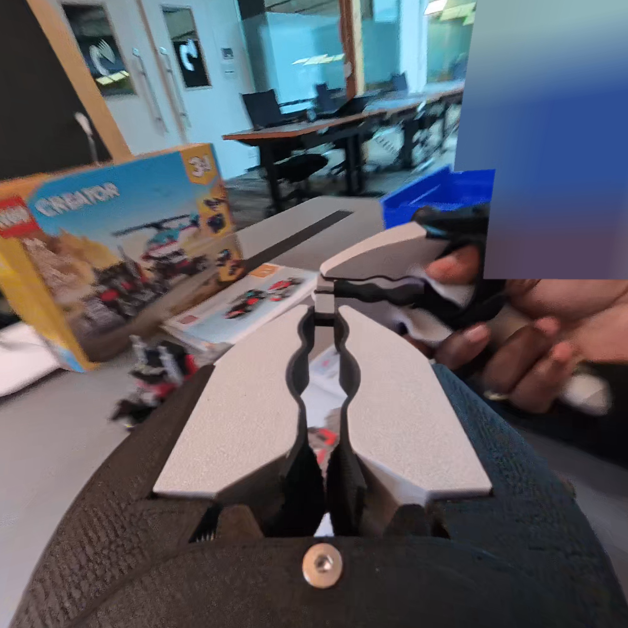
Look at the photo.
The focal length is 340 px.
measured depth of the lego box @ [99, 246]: 37.1 cm
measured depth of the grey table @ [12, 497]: 25.6 cm
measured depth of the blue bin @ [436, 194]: 55.1 cm
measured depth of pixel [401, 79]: 442.5 cm
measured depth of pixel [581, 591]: 4.6 cm
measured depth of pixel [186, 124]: 472.5 cm
